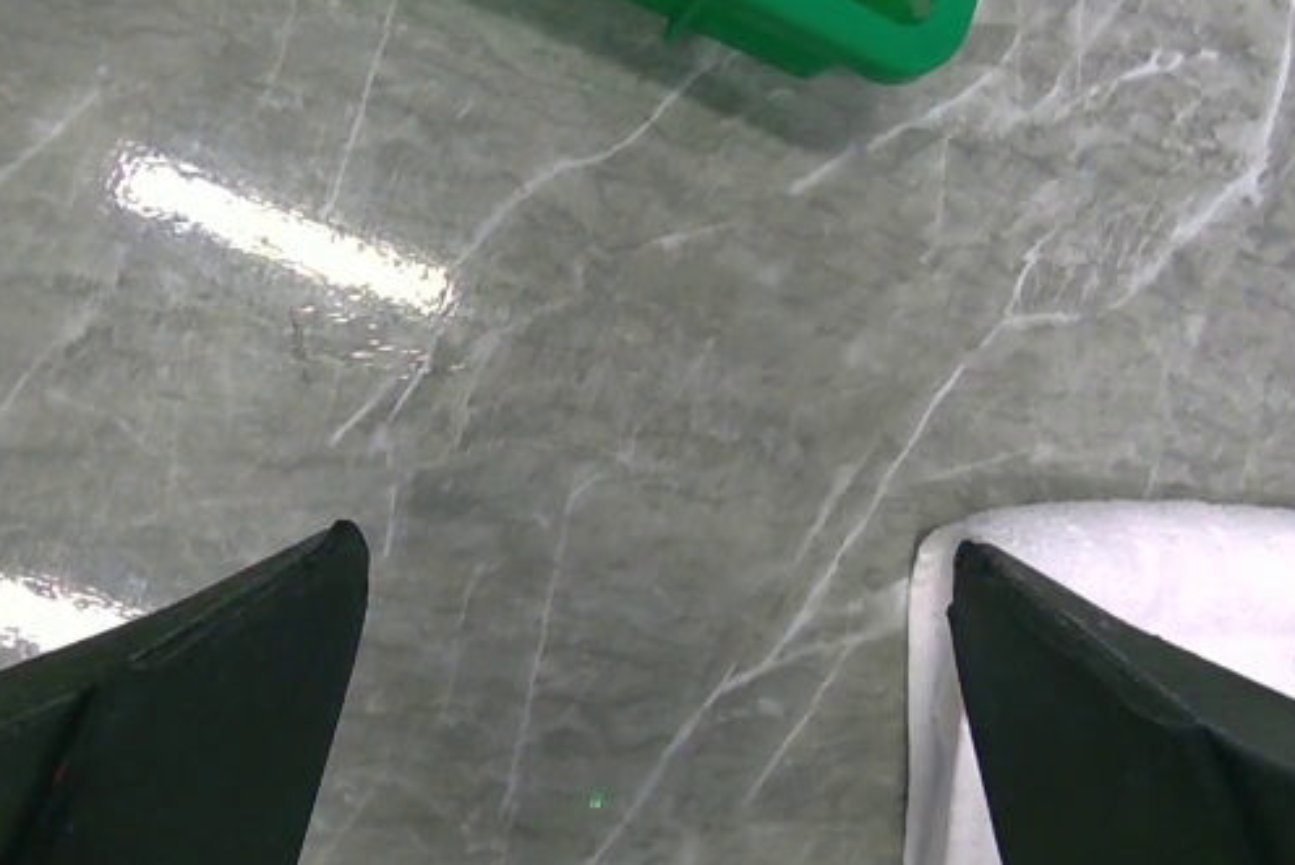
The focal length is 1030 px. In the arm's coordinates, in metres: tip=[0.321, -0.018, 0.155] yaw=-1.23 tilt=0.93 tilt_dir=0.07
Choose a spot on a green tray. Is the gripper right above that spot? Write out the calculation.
Green tray: at (889, 24)
Going straight down, the gripper lands at: (510, 499)
Gap right in the picture ≈ 0.080 m
Gap up in the picture ≈ 0.117 m
Picture right, in the arm's axes = (cos(yaw), sin(yaw)) = (cos(-1.23), sin(-1.23)) = (0.334, -0.942)
Picture up, in the arm's axes = (-sin(yaw), cos(yaw)) = (0.942, 0.334)
Move = gap right × picture right + gap up × picture up = 0.080 × (0.334, -0.942) + 0.117 × (0.942, 0.334) = (0.137, -0.036) m
Target = tip + move = (0.321, -0.018) + (0.137, -0.036) = (0.458, -0.054) m
Distance to move = √(0.137² + (-0.036)²) = 0.142 m
Lined up (within 0.02 m)? 0.142 ≥ 0.02, so no
